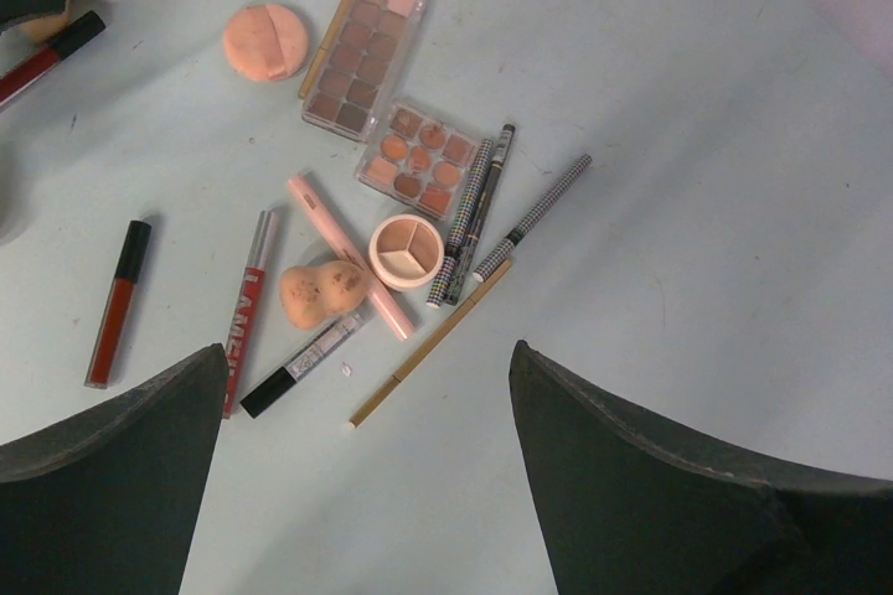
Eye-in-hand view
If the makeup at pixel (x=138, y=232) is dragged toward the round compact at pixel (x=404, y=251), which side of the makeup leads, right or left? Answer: right
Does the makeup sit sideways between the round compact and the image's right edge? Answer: no
